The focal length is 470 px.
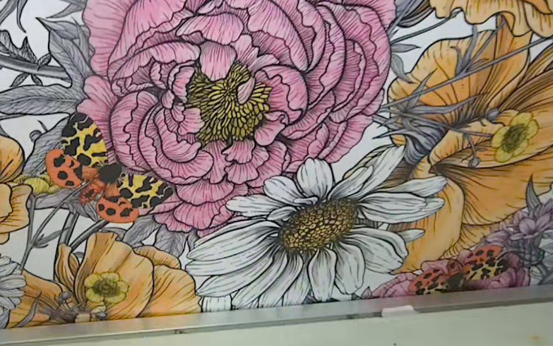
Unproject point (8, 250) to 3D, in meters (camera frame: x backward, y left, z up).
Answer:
(-0.518, 0.320, -0.091)

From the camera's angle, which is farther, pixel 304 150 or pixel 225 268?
pixel 225 268

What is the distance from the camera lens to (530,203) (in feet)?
2.616

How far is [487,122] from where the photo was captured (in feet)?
2.227

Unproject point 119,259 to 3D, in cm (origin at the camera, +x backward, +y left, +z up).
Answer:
(-58.8, 20.1, -10.5)

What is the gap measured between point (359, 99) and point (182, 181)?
217mm

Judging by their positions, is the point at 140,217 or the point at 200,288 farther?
the point at 200,288

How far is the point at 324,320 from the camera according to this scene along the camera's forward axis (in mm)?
746

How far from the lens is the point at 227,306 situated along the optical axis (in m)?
0.708

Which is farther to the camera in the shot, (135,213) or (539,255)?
(539,255)

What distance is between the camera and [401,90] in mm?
602

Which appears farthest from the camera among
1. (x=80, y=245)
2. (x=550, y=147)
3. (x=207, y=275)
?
(x=550, y=147)

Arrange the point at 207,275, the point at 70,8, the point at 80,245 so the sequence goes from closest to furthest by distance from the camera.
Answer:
the point at 70,8 < the point at 80,245 < the point at 207,275

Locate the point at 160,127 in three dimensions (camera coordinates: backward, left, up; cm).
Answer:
(-50.7, 12.6, 4.6)

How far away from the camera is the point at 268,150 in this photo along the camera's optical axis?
0.578 meters

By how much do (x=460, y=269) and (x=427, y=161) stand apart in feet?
0.750

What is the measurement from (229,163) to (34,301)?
0.309m

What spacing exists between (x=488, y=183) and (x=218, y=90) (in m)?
0.408

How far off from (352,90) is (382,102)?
0.044m

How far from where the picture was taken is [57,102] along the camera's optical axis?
1.459ft

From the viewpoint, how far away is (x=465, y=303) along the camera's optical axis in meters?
0.843

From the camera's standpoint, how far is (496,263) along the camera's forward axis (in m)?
0.858

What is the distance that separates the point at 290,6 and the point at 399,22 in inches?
4.89
